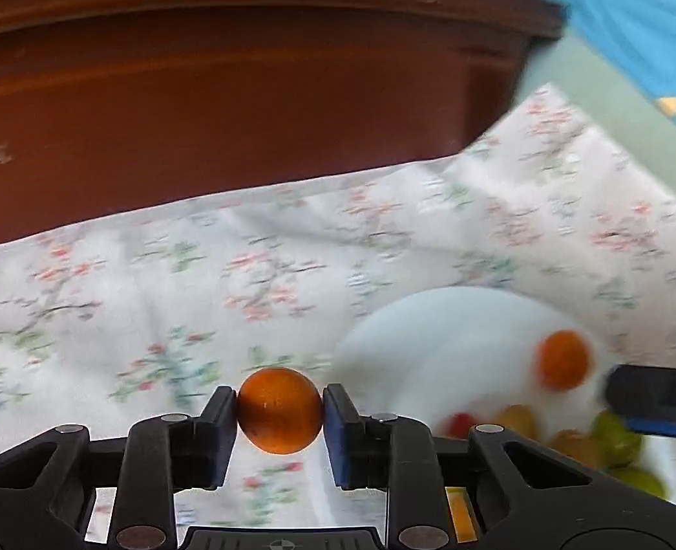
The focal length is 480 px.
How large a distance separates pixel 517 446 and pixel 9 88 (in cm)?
24.4

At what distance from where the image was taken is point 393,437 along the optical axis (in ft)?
0.318

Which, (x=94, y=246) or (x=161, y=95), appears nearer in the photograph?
(x=161, y=95)

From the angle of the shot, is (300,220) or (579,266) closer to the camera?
(300,220)

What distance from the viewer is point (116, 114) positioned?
22.1 centimetres

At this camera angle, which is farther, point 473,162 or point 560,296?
point 473,162

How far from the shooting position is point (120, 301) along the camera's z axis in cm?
23.3

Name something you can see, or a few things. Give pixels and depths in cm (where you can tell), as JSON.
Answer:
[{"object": "floral cloth", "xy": [57, 313], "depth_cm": 21.9}, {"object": "blue fabric", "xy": [671, 28]}, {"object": "white plate", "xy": [444, 326], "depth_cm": 25.8}]

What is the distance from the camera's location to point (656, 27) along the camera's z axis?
10.04 inches

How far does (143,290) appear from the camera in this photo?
0.240 m

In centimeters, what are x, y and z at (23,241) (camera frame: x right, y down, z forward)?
(-18.0, -2.0, 23.5)

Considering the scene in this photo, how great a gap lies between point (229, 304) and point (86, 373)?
0.270ft

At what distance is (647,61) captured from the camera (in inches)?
10.63

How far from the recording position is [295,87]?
0.267m

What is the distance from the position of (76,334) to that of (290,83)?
7.13 inches

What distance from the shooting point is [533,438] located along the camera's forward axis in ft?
0.646

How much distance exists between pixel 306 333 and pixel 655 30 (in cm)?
31.9

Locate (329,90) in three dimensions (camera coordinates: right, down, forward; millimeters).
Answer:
(-4, -112, 281)
